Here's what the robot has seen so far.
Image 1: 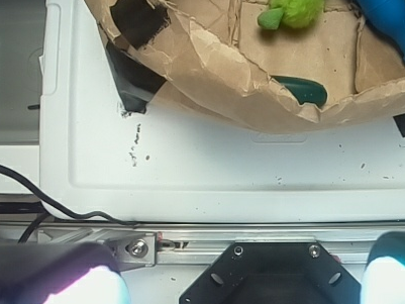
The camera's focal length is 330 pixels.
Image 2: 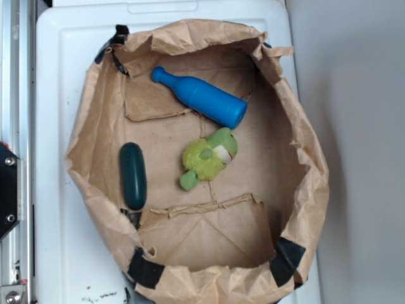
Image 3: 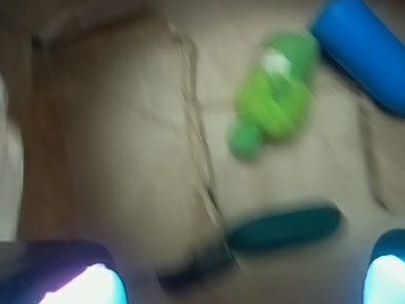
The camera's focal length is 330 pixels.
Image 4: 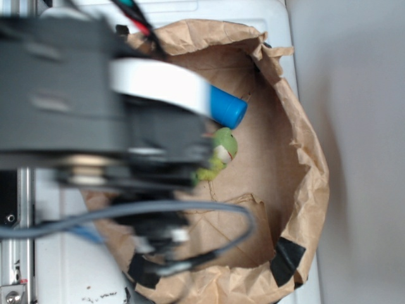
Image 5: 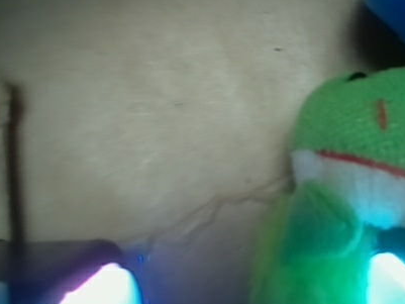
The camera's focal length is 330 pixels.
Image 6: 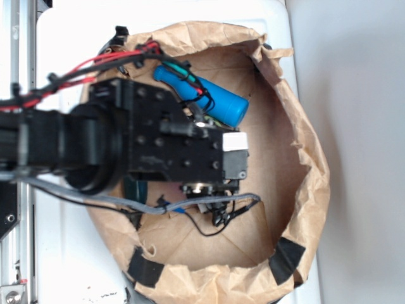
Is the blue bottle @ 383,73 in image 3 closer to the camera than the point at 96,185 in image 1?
yes
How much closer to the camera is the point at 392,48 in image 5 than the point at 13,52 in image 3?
0.117m
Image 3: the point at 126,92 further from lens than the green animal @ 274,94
yes
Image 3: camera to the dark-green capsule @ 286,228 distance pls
0.199m
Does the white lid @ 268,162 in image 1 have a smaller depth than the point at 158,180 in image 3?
no
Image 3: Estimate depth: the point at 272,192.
0.210m
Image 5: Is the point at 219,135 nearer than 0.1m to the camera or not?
yes
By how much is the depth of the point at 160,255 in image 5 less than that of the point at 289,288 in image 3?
0.134m
